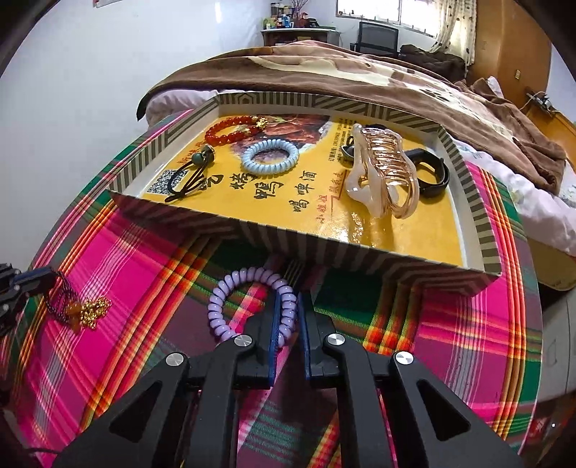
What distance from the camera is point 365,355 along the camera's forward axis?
0.069 metres

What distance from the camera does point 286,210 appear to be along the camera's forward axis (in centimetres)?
16.5

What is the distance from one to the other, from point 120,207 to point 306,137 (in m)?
0.209

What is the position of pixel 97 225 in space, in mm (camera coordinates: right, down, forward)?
(-204, -18, 174)

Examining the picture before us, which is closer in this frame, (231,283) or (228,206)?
(231,283)

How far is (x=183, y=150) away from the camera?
0.235m

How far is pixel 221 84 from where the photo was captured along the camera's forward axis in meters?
0.493

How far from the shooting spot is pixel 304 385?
99 millimetres

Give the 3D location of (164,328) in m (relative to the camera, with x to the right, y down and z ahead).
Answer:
(-0.077, 0.055, 0.117)

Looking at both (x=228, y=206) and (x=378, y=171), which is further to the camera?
(x=228, y=206)

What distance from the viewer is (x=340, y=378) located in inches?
2.51

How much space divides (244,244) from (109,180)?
24.2 cm

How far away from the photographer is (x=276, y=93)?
0.843 ft

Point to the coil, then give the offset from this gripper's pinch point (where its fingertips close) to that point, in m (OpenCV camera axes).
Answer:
(252, 302), offset (-0.021, 0.000, -0.001)

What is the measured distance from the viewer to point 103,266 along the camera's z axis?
144 mm

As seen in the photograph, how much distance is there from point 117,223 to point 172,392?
0.628ft

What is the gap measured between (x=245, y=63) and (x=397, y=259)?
0.814 metres

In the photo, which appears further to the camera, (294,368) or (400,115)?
(400,115)
